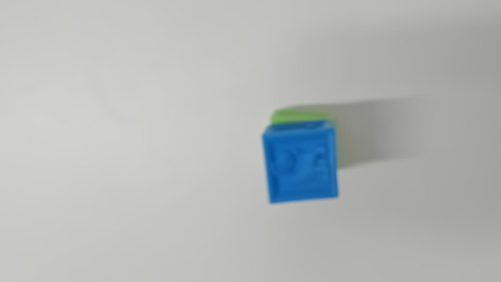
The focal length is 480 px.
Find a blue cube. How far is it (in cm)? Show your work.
Pixel: (298, 149)
Edge pixels: (266, 164), (335, 158)
Size in pixels = sqrt((335 - 266)^2 + (164 - 158)^2) = 69 px
Real size: about 5.2 cm
Distance from the camera = focal length * real size / size in pixels = 480 * 5.2 / 69 = 36.2 cm
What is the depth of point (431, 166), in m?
0.46
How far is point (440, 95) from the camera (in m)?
0.44
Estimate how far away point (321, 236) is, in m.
0.48
